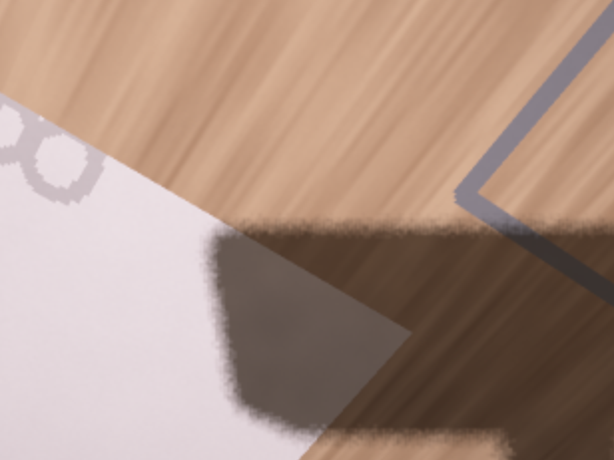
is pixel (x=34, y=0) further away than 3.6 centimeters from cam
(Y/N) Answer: Y
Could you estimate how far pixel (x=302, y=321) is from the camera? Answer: 9 centimeters
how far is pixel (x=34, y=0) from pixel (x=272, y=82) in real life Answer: 3 centimeters
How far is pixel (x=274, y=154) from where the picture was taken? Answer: 8 centimeters
